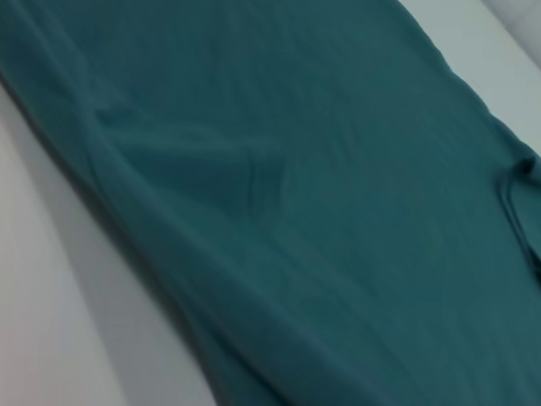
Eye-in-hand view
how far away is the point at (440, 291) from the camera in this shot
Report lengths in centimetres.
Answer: Looking through the camera, the point at (440, 291) is about 40.9 centimetres away.
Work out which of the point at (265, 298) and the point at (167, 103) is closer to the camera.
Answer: In this photo, of the point at (265, 298) and the point at (167, 103), the one closer to the camera is the point at (265, 298).
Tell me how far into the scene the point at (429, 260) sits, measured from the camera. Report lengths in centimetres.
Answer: Along the camera's viewing axis, the point at (429, 260) is 42.5 centimetres out.
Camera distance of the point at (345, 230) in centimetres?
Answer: The distance from the camera to the point at (345, 230) comes out to 39.1 centimetres.
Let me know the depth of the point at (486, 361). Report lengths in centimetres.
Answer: The point at (486, 361) is at a depth of 39.1 centimetres.
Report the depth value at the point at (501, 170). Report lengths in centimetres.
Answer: From the lens, the point at (501, 170) is about 59.3 centimetres away.
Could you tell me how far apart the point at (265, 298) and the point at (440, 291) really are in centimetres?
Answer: The 3D distance between the point at (265, 298) and the point at (440, 291) comes to 14.0 centimetres.
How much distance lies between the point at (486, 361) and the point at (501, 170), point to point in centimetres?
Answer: Taking depth into account, the point at (486, 361) and the point at (501, 170) are 23.8 centimetres apart.
